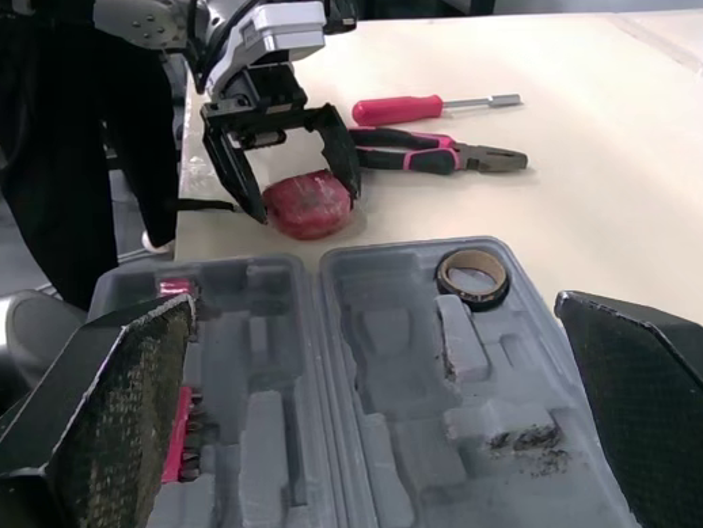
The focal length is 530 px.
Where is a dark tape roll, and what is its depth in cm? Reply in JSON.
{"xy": [467, 258], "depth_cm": 32.7}
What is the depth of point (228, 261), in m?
0.31
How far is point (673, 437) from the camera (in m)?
0.07
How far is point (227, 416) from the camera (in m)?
0.25
